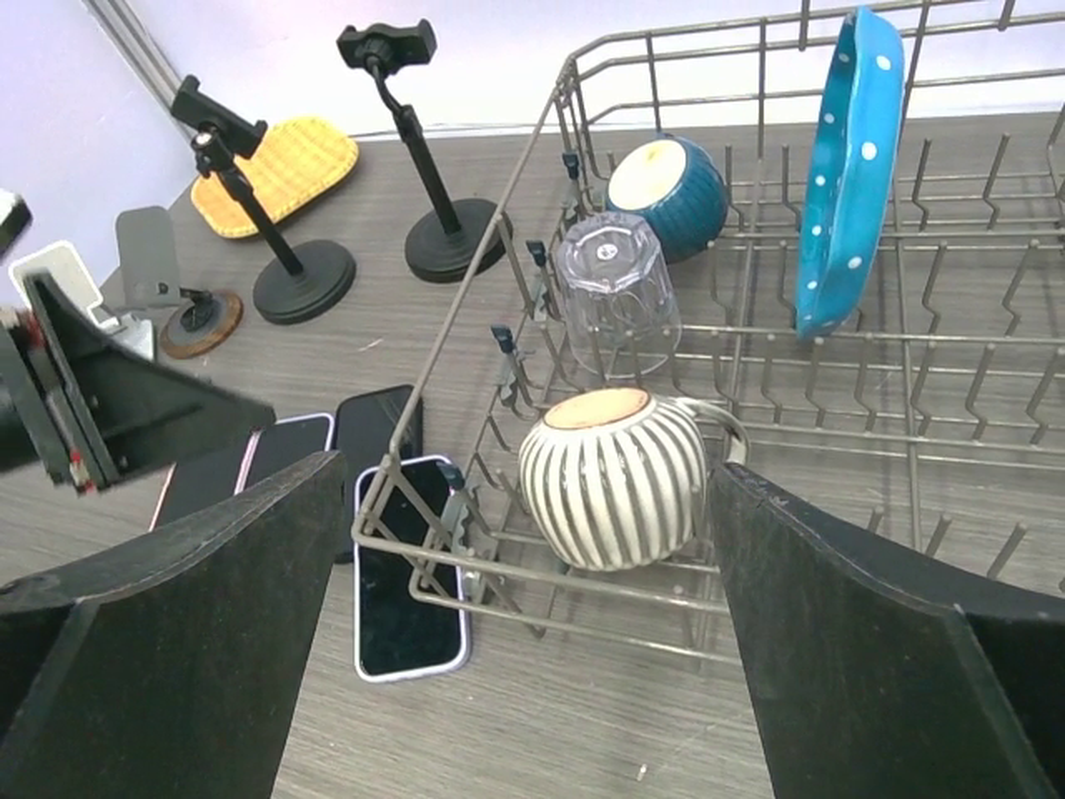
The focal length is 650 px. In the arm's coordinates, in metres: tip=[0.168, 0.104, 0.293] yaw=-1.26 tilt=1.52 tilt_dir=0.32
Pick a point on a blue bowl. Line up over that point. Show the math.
Blue bowl: at (666, 190)
Where the gripper would land: (656, 721)
Gap right in the image ≈ 0.054 m
Gap up in the image ≈ 0.310 m
Image right, in the arm's axes = (cos(yaw), sin(yaw)) = (cos(-1.26), sin(-1.26)) = (0.306, -0.952)
Image up, in the arm's axes = (-sin(yaw), cos(yaw)) = (0.952, 0.306)
Move = gap right × image right + gap up × image up = 0.054 × (0.306, -0.952) + 0.310 × (0.952, 0.306) = (0.312, 0.043) m
Goal = tip + move = (0.168, 0.104) + (0.312, 0.043) = (0.480, 0.147) m
Length of the move = √(0.312² + 0.043²) = 0.315 m
Already lined up (within 0.02 m)? 0.315 ≥ 0.02, so no
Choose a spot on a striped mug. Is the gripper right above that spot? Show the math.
Striped mug: at (614, 475)
Where the gripper would land: (656, 721)
Gap right in the image ≈ 0.004 m
Gap up in the image ≈ 0.083 m
Image right, in the arm's axes = (cos(yaw), sin(yaw)) = (cos(-1.26), sin(-1.26)) = (0.306, -0.952)
Image up, in the arm's axes = (-sin(yaw), cos(yaw)) = (0.952, 0.306)
Move = gap right × image right + gap up × image up = 0.004 × (0.306, -0.952) + 0.083 × (0.952, 0.306) = (0.080, 0.022) m
Goal = tip + move = (0.168, 0.104) + (0.080, 0.022) = (0.248, 0.126) m
Length of the move = √(0.080² + 0.022²) = 0.083 m
Lined up (within 0.02 m)? 0.083 ≥ 0.02, so no
